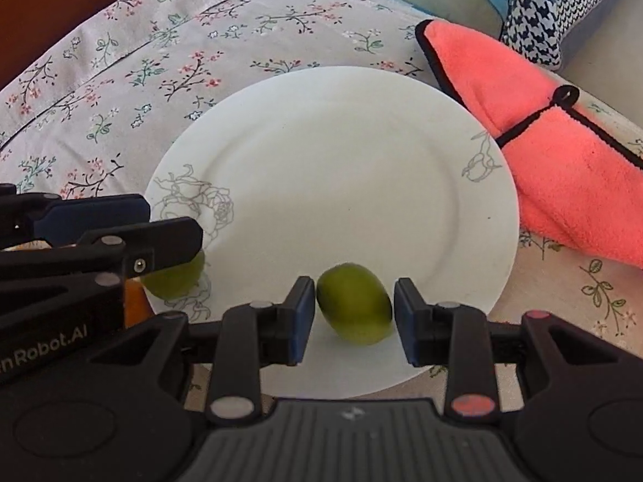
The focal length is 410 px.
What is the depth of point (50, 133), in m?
0.284
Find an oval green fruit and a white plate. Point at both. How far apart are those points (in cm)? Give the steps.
Oval green fruit: at (355, 311), depth ≈ 13.4 cm
White plate: at (336, 151), depth ≈ 24.3 cm
Gap across the image ≈ 6.5 cm
Depth gap = 24.3 − 13.4 = 10.9 cm
Straight-line distance = √(gap across the image² + depth gap²) = √(6.5² + 10.9²) = 12.7 cm
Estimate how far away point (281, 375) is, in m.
0.162
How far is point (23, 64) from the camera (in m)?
0.296
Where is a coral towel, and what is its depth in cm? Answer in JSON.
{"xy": [605, 195], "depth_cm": 18.8}
